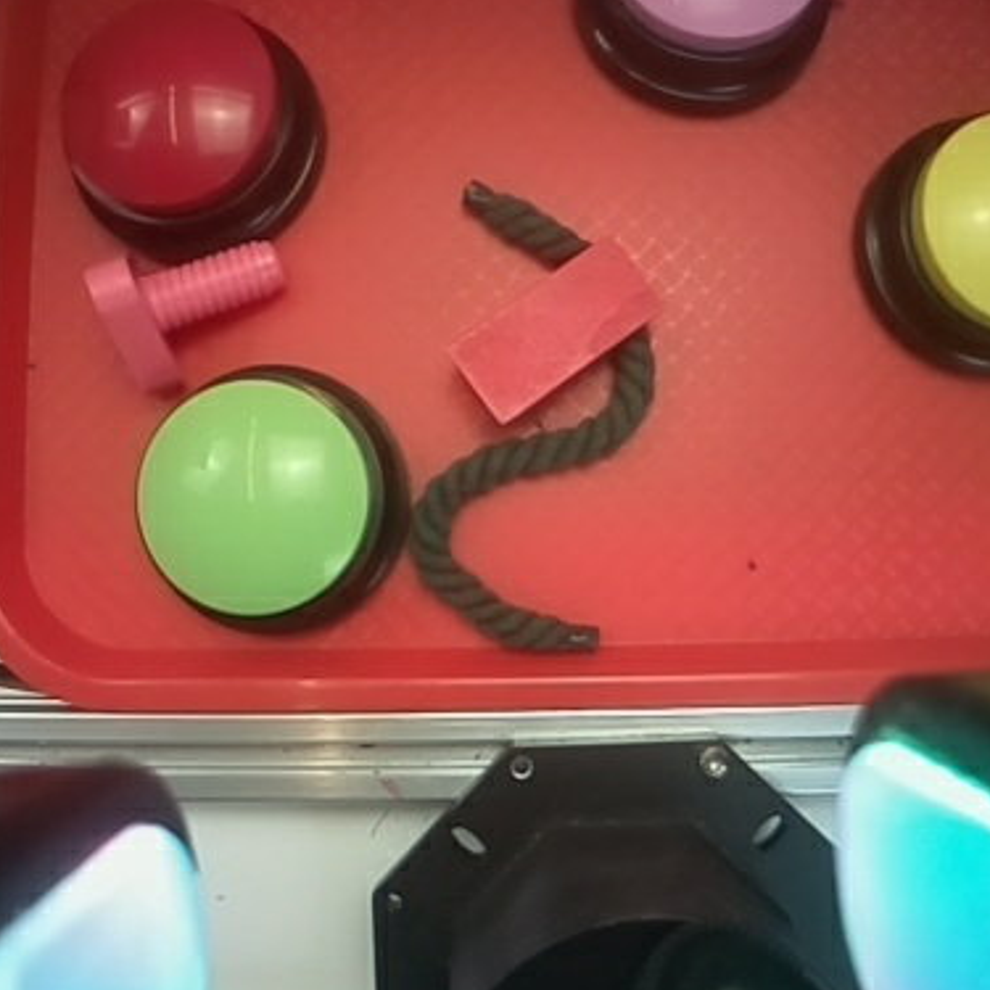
**Question:** the red block at (555,333) how wide
**Answer:** 3.0 cm

**Question:** Could you tell me how long the red block at (555,333) is in the real world?
1. 1.9 cm 2. 1.0 cm 3. 6.7 cm 4. 3.6 cm
**Answer:** 3

**Question:** What depth does the camera see the red tray at (793,571) at?
1. 29.0 cm 2. 62.4 cm
**Answer:** 1

